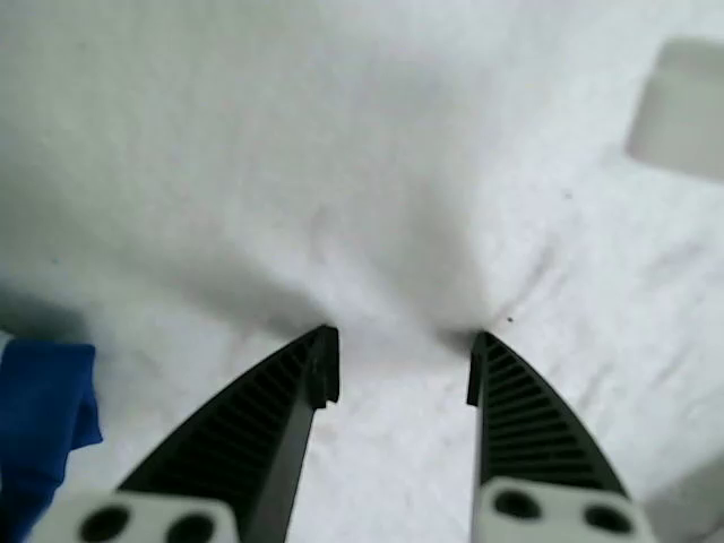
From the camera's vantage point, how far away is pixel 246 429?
92 millimetres

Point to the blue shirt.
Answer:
[40, 424]

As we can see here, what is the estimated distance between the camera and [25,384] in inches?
4.26

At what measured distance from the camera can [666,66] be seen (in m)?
0.088

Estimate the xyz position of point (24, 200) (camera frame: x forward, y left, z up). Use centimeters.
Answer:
(10.2, 6.7, 1.4)

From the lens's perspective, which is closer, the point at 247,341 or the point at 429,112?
the point at 429,112

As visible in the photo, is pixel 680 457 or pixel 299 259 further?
pixel 680 457

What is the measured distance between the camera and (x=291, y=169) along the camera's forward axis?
9.8 cm

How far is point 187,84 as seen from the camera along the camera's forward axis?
0.089 metres

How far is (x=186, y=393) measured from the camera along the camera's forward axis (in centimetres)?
13.7

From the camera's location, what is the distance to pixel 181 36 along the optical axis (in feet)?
0.276

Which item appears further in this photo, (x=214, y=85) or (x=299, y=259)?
(x=299, y=259)

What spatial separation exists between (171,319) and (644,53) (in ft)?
0.362

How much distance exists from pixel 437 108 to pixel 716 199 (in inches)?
2.39

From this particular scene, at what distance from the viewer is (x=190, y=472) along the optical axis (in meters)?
0.083

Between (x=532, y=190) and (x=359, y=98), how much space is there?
3.9cm

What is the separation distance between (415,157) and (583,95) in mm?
31

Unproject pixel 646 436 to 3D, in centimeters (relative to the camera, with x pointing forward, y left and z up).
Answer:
(14.9, -8.3, -4.7)
